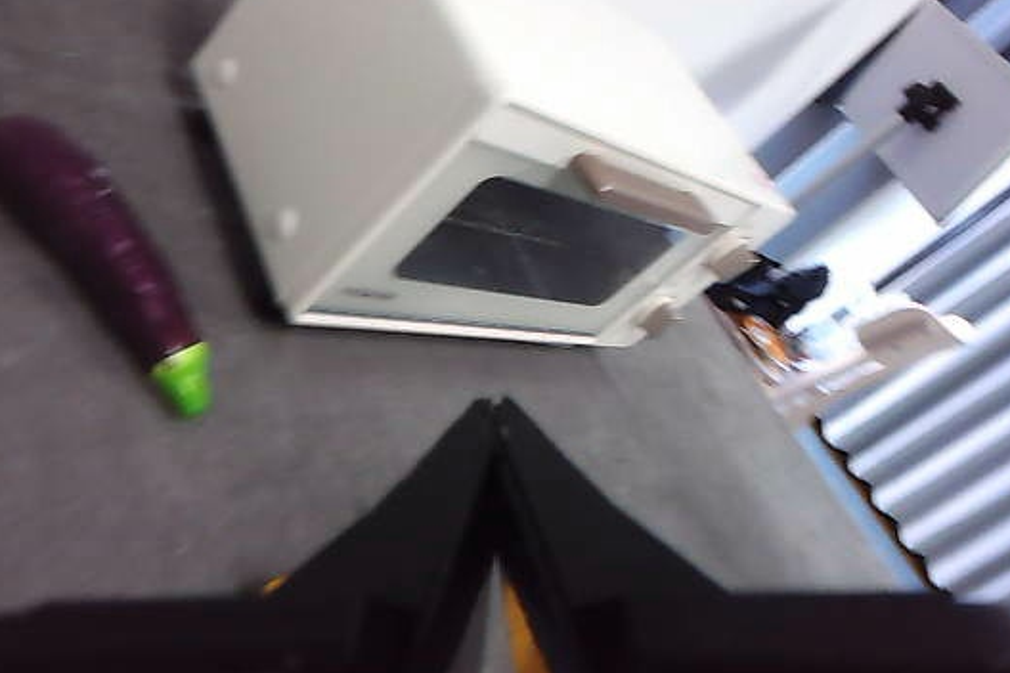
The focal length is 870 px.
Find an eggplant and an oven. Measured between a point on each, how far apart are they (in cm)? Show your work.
Eggplant: pixel (96, 260), depth ≈ 39.9 cm
Oven: pixel (440, 153), depth ≈ 40.4 cm
Difference in the image plane ≈ 16.5 cm
Depth difference = 40.4 - 39.9 = 0.5 cm
Straight-line distance = √(difference in the image plane² + depth difference²) = √(16.5² + 0.5²) = 16.5 cm
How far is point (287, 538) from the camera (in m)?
0.403
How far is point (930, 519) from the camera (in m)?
3.020
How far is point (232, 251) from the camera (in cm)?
50.6
